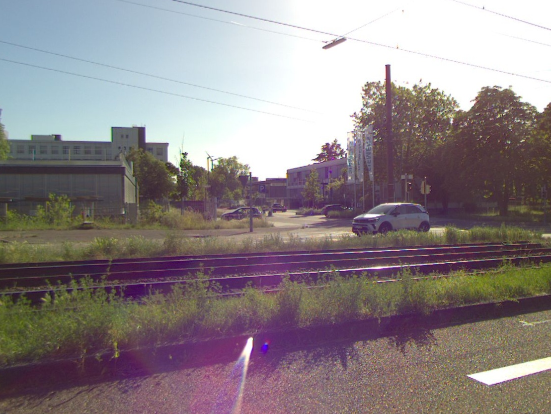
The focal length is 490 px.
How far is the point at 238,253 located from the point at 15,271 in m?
4.74

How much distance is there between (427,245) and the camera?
1503 cm

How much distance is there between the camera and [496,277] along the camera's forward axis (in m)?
7.18

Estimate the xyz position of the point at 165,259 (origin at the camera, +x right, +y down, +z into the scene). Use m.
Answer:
(-2.48, 1.14, 11.46)

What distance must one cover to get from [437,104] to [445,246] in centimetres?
5186

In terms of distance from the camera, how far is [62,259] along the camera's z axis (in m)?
11.2

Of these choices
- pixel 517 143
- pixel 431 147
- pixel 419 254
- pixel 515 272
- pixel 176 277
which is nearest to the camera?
pixel 515 272

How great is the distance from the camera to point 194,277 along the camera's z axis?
28.2 ft

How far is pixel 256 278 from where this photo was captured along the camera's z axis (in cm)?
911

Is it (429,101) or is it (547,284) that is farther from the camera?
(429,101)

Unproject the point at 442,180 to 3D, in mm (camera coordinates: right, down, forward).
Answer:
(17073, -2596, 48563)

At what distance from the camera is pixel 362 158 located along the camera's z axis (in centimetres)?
6222

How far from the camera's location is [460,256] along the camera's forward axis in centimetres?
1234

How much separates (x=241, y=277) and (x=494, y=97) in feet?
147

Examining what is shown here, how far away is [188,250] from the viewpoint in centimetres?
1276

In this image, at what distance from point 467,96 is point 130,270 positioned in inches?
1793

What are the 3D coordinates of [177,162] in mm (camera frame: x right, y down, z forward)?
(-6438, -2830, 33185)

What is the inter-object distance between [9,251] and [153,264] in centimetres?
304

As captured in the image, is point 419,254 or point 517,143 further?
point 517,143

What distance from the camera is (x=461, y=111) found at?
47.5m

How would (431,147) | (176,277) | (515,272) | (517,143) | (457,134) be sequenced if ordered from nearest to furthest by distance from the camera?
(515,272) < (176,277) < (517,143) < (457,134) < (431,147)

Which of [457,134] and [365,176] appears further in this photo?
[365,176]

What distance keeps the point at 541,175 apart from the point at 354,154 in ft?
67.6
